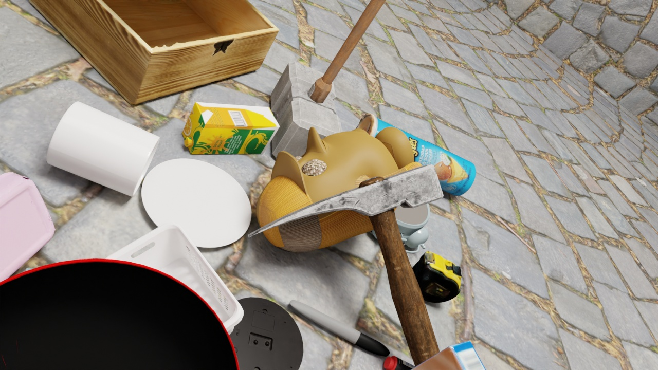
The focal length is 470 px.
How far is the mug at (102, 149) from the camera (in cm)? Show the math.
Endpoints: (55, 128), (147, 169)
True span ≈ 11.4 cm
Span in pixels = √((147 - 55)² + (169 - 128)²) = 101 px
Distance from the camera = focal length · true span / span in pixels = 470 · 11.4 / 101 = 53.0 cm
